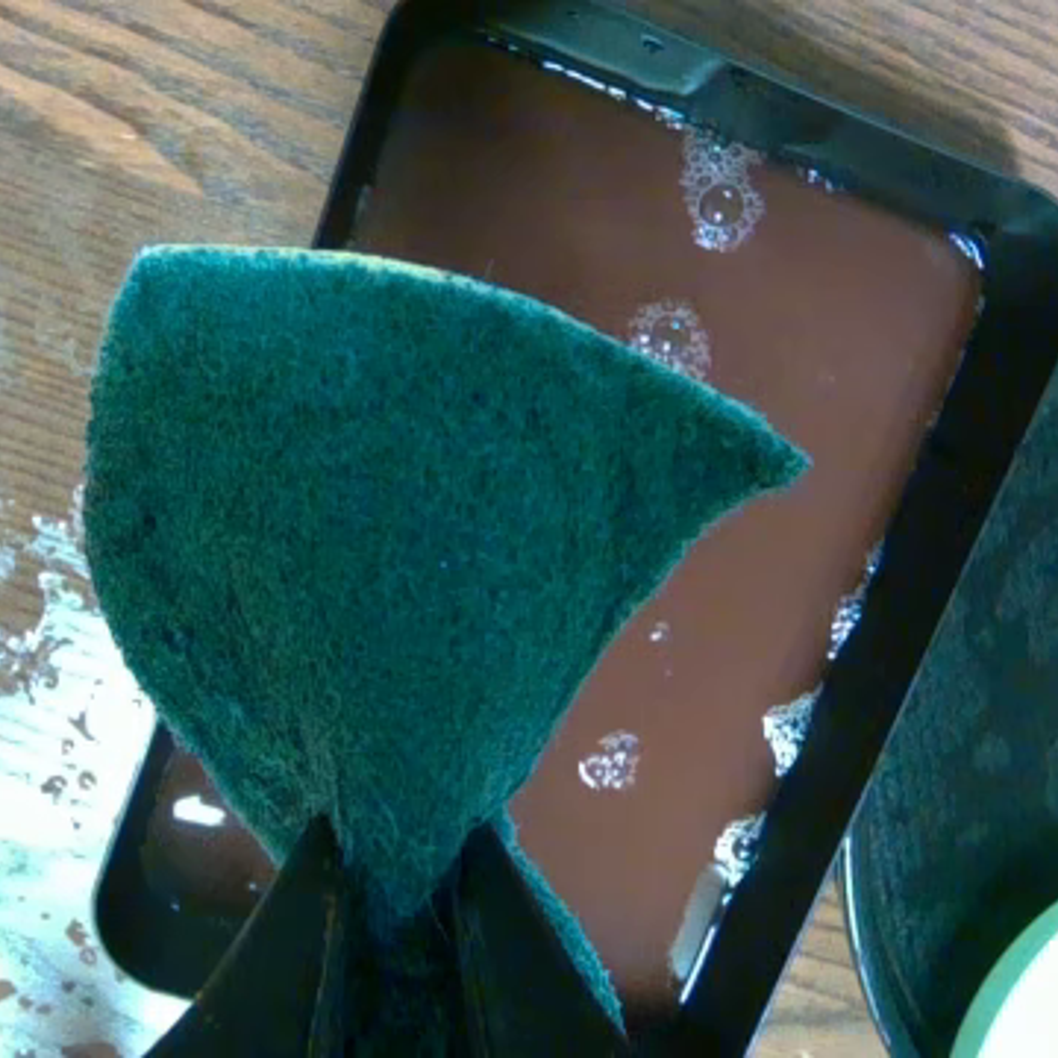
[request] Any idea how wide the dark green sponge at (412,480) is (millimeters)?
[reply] 60 millimeters
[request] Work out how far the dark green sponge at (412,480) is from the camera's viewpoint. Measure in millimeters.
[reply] 89 millimeters
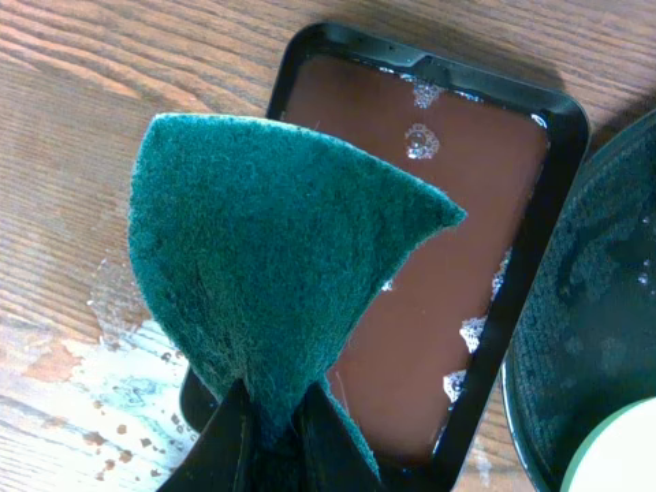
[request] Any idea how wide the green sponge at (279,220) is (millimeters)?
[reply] 59 millimeters
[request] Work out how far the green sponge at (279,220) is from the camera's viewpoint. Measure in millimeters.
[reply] 90 millimeters
